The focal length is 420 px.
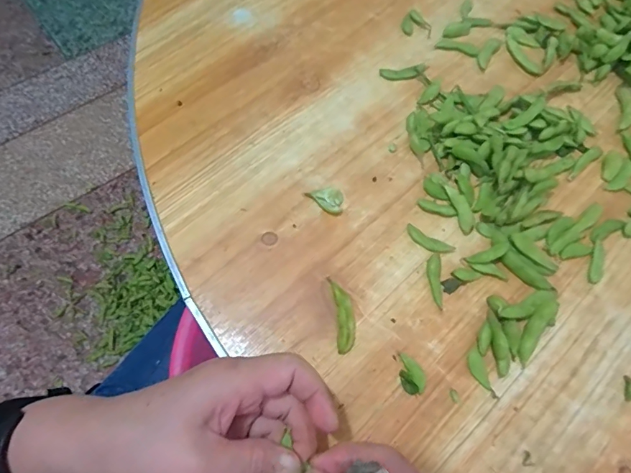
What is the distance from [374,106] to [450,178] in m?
0.10

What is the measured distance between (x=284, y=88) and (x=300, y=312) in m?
0.22

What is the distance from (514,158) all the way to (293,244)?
0.20m

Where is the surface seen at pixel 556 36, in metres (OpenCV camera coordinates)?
(0.248, -0.206, 0.429)

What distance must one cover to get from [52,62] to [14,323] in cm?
86.5

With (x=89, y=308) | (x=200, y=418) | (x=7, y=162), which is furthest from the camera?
(x=7, y=162)

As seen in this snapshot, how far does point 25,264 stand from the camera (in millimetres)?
1108

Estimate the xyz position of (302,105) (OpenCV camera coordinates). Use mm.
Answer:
(-13, -124, 396)

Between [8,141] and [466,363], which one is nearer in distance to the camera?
[466,363]

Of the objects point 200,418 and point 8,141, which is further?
point 8,141

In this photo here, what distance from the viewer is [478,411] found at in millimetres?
289

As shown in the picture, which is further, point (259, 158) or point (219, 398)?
point (259, 158)

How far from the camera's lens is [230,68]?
1.342 feet

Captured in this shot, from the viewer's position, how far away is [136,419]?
198mm

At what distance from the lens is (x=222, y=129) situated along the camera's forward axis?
0.38 metres

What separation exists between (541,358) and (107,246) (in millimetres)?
1110

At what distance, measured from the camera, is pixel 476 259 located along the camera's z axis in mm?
330

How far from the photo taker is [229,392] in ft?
0.68

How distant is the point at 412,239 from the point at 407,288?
42mm

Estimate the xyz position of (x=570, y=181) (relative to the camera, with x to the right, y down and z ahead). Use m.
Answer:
(0.224, -0.048, 0.367)

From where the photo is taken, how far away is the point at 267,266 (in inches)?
12.92

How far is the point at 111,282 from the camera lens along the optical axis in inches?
43.17

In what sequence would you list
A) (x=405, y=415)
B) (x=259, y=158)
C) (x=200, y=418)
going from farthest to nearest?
(x=259, y=158) > (x=405, y=415) > (x=200, y=418)
